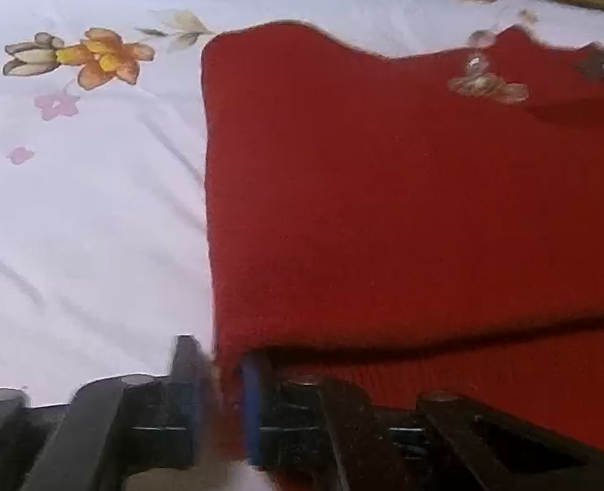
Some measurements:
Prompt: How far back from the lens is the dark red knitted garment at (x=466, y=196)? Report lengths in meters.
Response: approximately 0.194 metres

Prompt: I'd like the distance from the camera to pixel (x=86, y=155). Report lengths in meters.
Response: approximately 0.216 metres

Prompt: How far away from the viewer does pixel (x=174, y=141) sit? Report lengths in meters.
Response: approximately 0.232 metres

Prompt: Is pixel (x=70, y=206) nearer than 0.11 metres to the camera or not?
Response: no

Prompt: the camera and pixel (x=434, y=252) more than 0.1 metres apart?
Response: yes

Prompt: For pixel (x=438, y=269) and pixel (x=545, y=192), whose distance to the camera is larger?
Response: pixel (x=545, y=192)

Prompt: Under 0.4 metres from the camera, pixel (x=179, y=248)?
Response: yes

